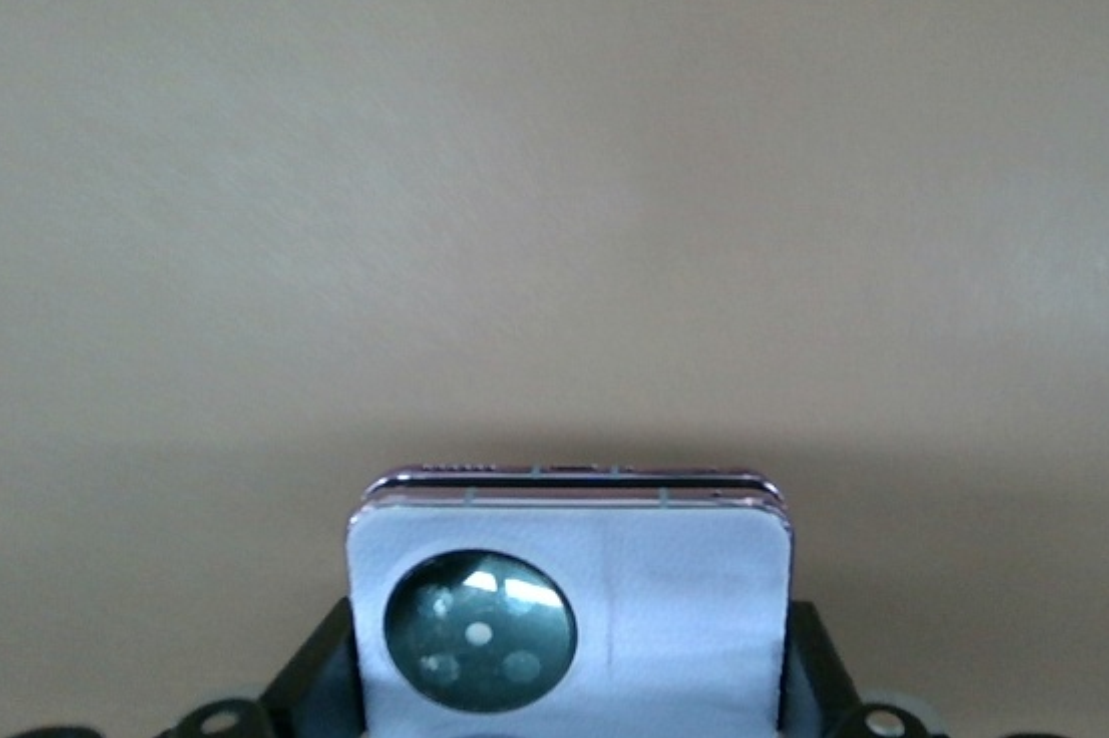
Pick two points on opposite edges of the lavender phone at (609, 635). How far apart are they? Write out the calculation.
True span ≈ 7.3 cm
Opposite edges: (357, 635), (783, 635)
Apparent span = 783 - 357 = 426 px
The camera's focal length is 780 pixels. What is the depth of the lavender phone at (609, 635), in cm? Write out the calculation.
Distance from the camera = focal length * true span / apparent span = 780 * 7.3 / 426 = 13.4 cm
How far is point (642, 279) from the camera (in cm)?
26.5
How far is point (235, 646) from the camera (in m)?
0.247
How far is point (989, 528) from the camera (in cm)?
28.8
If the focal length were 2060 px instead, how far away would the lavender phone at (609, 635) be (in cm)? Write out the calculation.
Distance from the camera = focal length * true span / apparent span = 2060 * 7.3 / 426 = 35.3 cm
